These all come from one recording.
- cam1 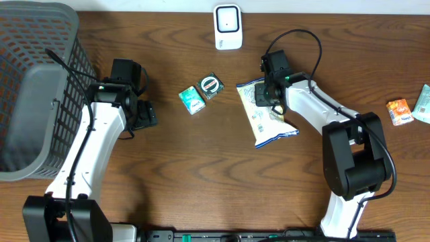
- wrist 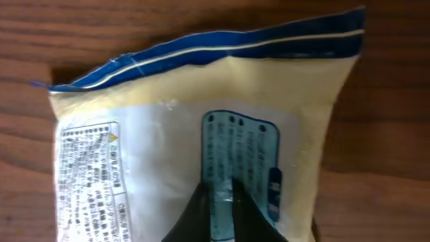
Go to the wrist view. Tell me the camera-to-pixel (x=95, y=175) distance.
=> 10.4 centimetres
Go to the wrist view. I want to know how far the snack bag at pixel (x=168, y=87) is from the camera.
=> 10.1 centimetres
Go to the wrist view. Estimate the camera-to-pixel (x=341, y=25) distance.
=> 9.8 centimetres
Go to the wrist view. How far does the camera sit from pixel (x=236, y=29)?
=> 10.5 centimetres
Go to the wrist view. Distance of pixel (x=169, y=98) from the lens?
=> 10.1 centimetres
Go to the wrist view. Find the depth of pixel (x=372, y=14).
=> 10.1 centimetres
